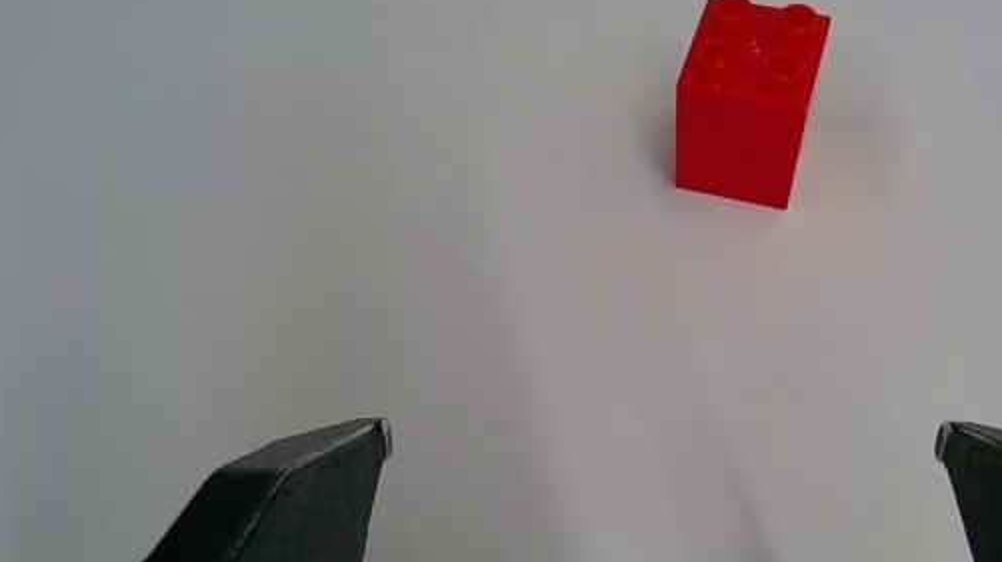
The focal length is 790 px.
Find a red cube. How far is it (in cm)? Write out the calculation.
Pixel: (747, 99)
Endpoints: (720, 197), (765, 5)
Size in pixels = sqrt((765 - 720)**2 + (197 - 5)**2) = 197 px
True size ~ 4.8 cm
Depth = focal length * true size / size in pixels = 790 * 4.8 / 197 = 19.2 cm
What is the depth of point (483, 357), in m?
0.187
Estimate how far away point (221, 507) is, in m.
0.069
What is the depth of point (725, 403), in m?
0.179
